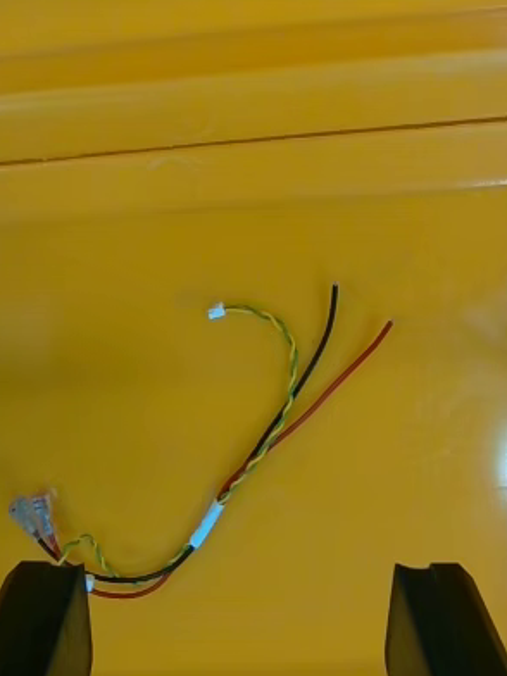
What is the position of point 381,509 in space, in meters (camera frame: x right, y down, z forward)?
(0.050, 0.066, 0.278)

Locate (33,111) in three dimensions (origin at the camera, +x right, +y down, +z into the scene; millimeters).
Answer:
(-49, -50, 145)

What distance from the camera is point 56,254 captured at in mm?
228

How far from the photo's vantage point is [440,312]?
0.781 ft

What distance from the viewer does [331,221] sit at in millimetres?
222

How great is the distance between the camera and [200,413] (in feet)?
0.84

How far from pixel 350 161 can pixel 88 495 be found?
0.601 feet

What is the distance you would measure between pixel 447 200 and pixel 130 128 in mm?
116

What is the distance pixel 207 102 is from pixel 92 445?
0.16 m

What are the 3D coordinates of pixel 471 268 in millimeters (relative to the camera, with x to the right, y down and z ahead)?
(74, -24, 230)

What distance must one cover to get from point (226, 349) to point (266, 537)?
8.7 centimetres

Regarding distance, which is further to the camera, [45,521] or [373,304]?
[45,521]

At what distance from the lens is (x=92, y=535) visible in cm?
28.5

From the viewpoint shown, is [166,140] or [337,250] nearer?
[166,140]

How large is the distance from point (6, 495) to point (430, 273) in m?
0.18

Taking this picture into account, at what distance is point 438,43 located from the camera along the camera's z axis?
15.6 cm

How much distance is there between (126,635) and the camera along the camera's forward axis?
1.022 ft

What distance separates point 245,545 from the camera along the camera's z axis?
287 millimetres

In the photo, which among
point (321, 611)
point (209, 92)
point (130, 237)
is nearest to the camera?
point (209, 92)

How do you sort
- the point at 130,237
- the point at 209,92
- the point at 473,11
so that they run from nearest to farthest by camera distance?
1. the point at 209,92
2. the point at 473,11
3. the point at 130,237

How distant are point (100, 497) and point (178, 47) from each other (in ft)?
0.57

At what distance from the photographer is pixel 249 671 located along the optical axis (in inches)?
12.65

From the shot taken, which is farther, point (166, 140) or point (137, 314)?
point (137, 314)
